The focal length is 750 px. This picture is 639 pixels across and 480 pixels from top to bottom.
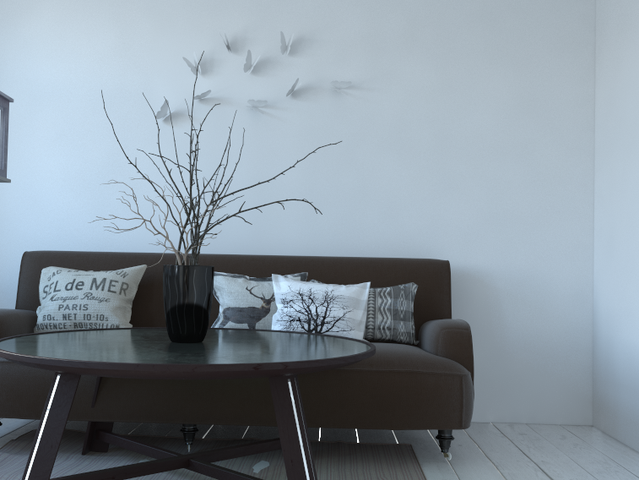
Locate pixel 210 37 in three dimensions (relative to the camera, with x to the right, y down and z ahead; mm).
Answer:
(-580, -1076, 3981)

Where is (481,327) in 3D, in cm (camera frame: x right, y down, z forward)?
(84, 45, 389)

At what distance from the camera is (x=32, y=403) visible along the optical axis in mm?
2924

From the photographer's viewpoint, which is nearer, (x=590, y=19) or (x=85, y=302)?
(x=85, y=302)

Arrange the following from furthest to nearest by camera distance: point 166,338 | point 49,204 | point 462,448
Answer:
point 49,204
point 462,448
point 166,338

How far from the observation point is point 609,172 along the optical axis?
3704 millimetres

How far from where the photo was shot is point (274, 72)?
3.97m

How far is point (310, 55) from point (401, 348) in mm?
1716

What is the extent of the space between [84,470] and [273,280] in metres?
1.17

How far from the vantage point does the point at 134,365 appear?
1.97 meters

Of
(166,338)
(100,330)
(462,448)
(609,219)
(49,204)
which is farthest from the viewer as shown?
(49,204)

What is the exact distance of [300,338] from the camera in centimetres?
288

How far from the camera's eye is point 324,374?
9.61 feet

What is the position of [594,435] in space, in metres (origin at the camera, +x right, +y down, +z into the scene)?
(1.32, 0.94, 3.62)

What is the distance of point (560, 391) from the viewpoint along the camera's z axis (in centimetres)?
387

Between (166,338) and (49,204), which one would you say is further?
(49,204)

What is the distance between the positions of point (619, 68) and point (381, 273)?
59.0 inches

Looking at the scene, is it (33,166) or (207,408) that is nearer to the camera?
(207,408)

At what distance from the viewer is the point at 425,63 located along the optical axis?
396cm

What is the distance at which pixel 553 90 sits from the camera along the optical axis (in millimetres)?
3942

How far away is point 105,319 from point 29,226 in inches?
35.1

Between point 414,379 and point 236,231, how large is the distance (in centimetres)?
142

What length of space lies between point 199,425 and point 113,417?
2.47 ft
